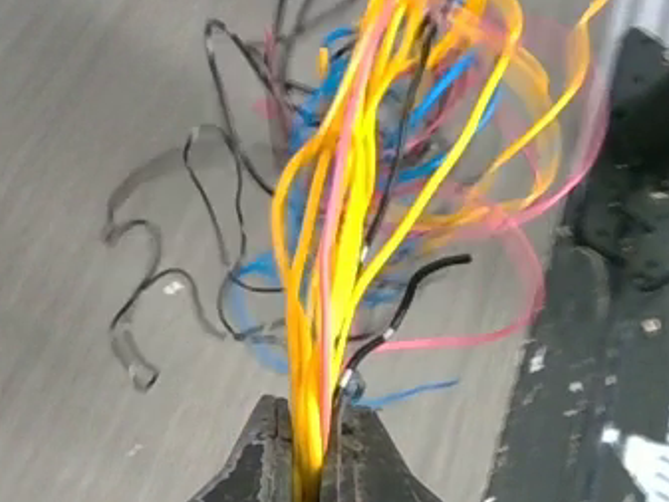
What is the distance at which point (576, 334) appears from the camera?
509mm

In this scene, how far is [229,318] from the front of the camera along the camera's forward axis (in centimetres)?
42.2

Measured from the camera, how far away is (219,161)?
0.455 metres

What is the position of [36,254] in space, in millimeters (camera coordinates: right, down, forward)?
(-137, 2, 395)

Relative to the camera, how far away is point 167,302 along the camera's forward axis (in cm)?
41.1

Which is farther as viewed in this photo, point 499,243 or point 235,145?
point 499,243

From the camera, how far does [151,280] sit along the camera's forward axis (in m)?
0.413

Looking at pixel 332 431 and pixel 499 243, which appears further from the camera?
pixel 499 243

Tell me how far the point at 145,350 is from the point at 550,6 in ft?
1.294

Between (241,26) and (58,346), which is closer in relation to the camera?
(58,346)

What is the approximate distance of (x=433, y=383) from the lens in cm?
45.5

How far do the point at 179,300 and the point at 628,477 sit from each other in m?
0.272

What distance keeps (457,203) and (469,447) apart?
5.73 inches

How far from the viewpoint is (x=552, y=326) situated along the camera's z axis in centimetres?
50.4

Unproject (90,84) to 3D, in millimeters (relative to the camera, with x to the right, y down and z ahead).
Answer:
(-124, -84, 443)

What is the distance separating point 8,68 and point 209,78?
10.3cm

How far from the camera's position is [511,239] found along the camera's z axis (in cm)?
51.7
